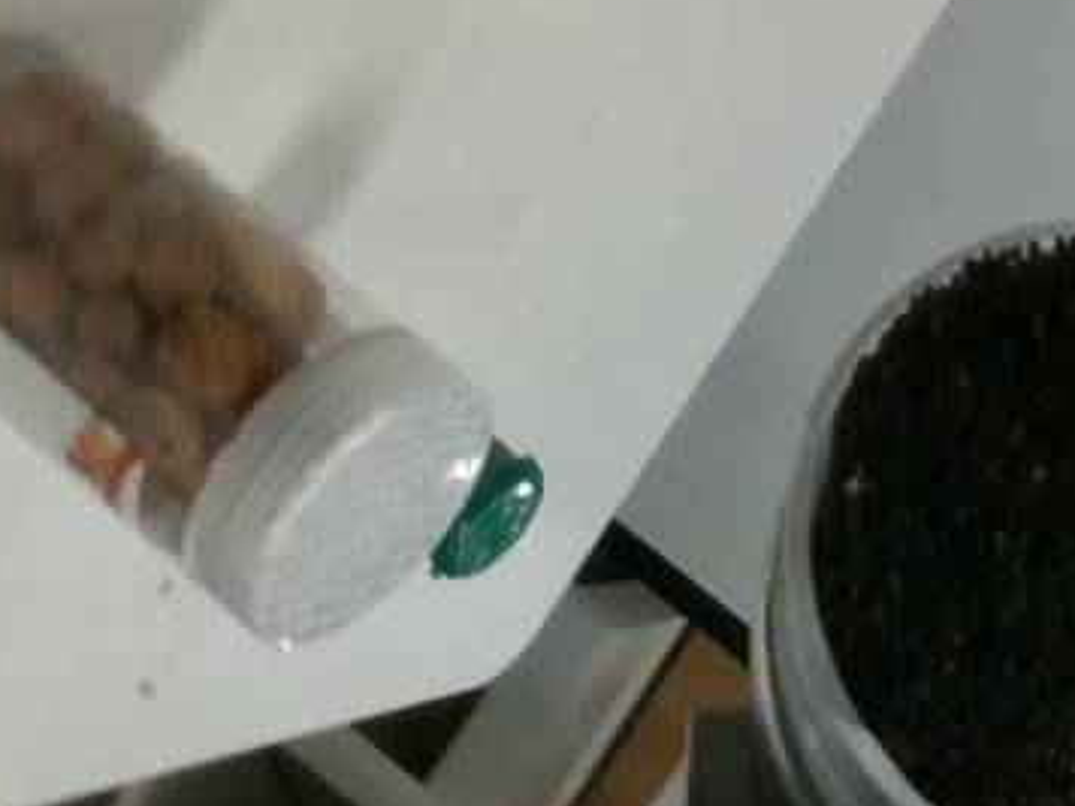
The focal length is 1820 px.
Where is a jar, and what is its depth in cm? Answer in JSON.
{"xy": [164, 339], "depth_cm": 34.0}
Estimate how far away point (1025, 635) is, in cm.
19.1
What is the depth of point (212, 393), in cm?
33.6
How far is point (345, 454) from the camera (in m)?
0.331
